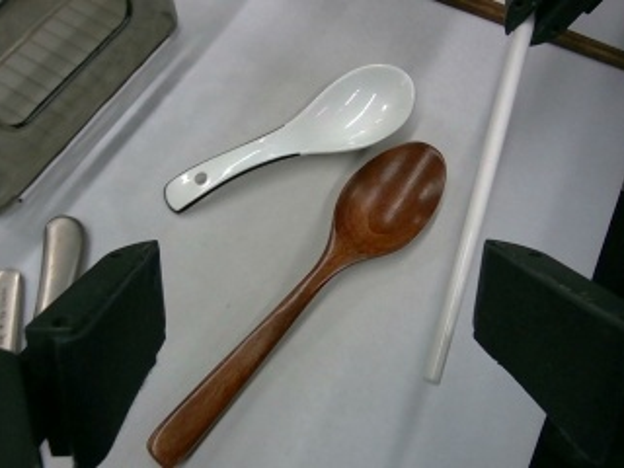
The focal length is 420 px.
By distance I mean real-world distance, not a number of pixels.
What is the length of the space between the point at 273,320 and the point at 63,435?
123mm

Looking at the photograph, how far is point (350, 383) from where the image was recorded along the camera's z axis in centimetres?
18.4

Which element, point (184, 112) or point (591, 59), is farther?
point (591, 59)

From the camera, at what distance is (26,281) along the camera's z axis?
185 mm

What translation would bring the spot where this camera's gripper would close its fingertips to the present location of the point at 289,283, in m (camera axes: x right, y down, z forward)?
(-0.013, 0.016, 0.083)

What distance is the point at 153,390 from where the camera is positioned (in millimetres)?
175

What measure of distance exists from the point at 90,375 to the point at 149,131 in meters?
0.18

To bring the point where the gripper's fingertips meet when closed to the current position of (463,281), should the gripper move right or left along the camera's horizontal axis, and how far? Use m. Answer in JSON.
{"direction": "right", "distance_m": 0.062}

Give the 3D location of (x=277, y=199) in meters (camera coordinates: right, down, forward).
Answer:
(-0.017, -0.017, 0.211)

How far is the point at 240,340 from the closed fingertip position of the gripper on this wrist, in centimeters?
8.9

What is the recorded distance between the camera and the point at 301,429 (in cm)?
17.6

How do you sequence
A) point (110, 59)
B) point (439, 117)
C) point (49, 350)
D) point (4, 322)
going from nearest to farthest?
point (49, 350), point (4, 322), point (110, 59), point (439, 117)

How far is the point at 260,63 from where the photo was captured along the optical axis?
0.24 meters

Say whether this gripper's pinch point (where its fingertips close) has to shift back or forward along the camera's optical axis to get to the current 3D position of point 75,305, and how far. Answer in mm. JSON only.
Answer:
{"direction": "back", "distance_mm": 45}

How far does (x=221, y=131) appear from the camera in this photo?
22.2 centimetres

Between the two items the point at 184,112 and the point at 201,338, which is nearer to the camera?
the point at 201,338

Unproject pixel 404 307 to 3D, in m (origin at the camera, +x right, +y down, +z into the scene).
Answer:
(0.042, 0.034, 0.199)

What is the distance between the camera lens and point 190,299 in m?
0.19

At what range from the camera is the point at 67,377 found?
0.201ft

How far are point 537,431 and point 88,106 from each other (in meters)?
0.26

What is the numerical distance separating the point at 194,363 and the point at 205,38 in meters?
0.18

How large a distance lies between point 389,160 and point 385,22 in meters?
0.11

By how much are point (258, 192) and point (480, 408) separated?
14.1 centimetres

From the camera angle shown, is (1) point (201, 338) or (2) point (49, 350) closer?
(2) point (49, 350)

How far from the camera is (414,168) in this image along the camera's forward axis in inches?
7.92

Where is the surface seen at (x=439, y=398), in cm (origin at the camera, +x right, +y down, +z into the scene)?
(5.5, 7.1, 18.6)

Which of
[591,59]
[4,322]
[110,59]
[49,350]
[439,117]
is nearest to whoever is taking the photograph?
[49,350]
